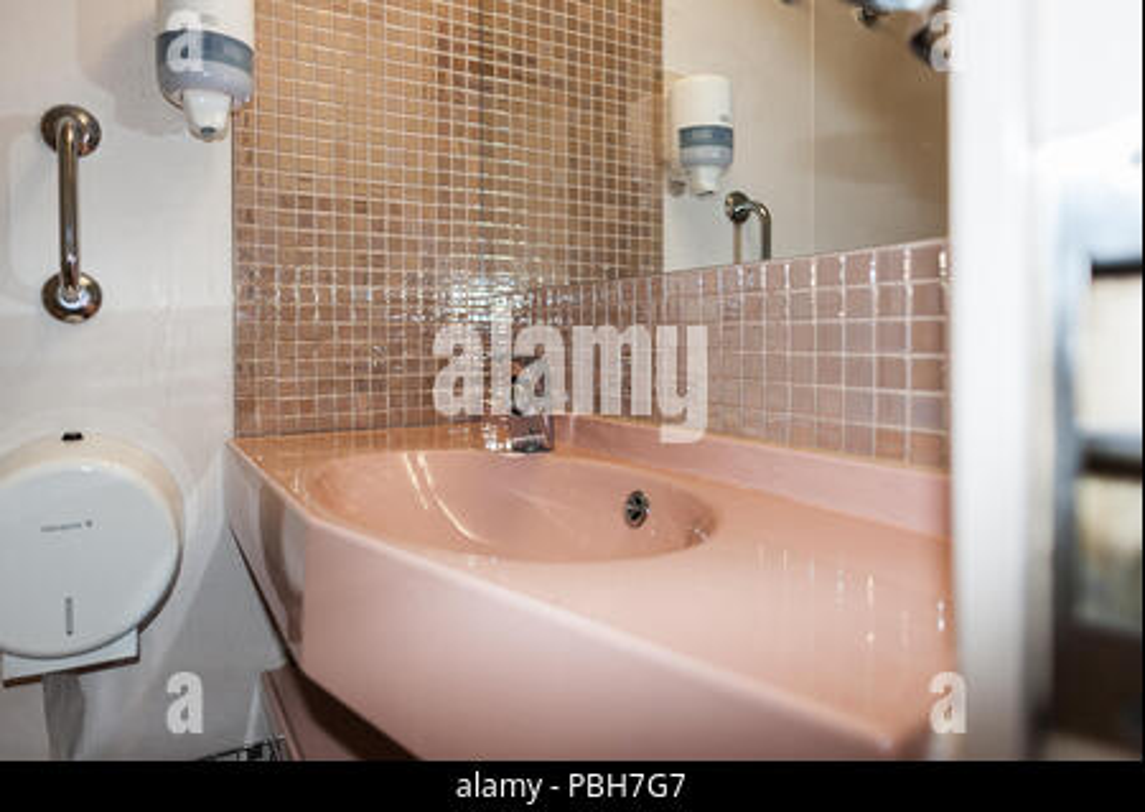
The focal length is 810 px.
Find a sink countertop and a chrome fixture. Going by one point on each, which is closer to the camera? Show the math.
Sink countertop: pixel (731, 586), depth: about 75.1 cm
Chrome fixture: pixel (69, 278), depth: about 144.4 cm
Compare the depths: 75.1 < 144.4
Answer: sink countertop
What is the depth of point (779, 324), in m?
1.177
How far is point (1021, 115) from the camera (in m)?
0.481
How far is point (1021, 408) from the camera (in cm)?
48.0
